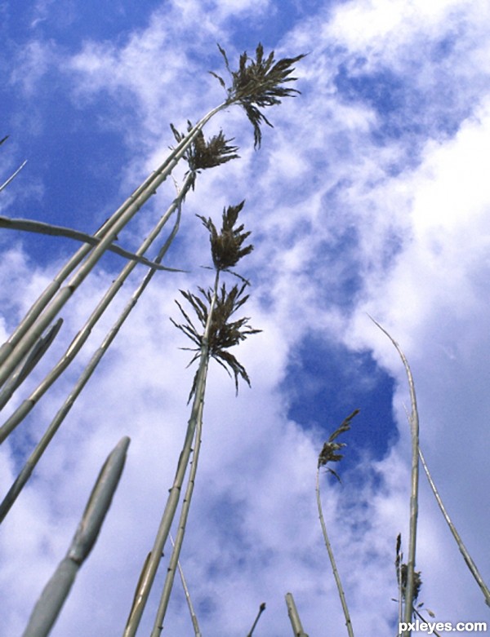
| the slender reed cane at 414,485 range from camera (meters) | 1.91 |
